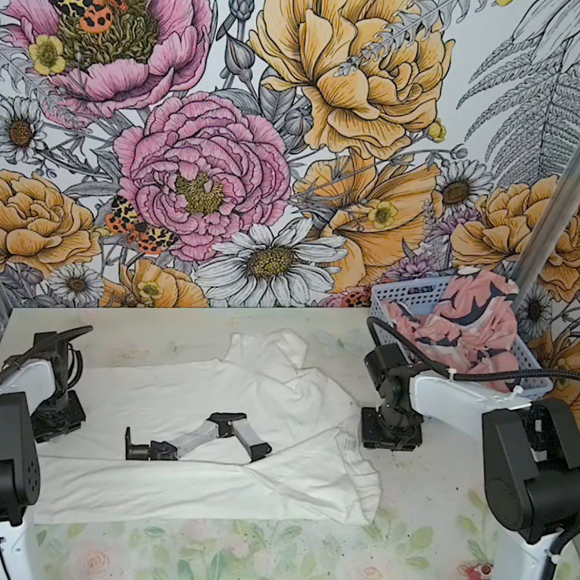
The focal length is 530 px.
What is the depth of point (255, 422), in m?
1.039
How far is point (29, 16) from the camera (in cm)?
81.1
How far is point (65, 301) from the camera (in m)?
1.267
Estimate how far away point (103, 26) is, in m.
0.823
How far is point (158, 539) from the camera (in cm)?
89.9
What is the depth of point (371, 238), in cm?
112.2
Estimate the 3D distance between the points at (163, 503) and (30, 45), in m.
0.789
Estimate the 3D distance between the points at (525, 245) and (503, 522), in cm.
79.2
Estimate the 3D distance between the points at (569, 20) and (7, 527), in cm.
107.5
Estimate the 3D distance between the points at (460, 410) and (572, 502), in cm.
15.2
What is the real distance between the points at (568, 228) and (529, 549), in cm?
76.2
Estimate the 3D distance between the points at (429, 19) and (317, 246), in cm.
45.0
